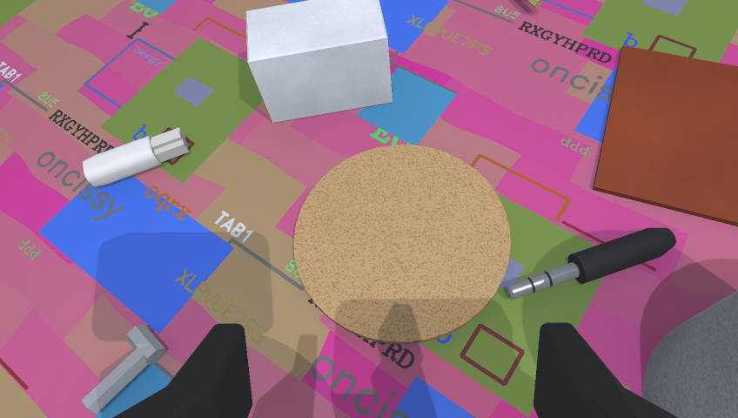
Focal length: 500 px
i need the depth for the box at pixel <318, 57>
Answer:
It's about 22.7 centimetres away.
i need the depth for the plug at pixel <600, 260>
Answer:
It's about 19.9 centimetres away.
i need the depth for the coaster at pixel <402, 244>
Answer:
It's about 22.0 centimetres away.
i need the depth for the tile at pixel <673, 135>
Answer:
It's about 23.4 centimetres away.
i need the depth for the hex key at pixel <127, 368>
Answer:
It's about 20.1 centimetres away.
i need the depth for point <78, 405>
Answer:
It's about 20.4 centimetres away.
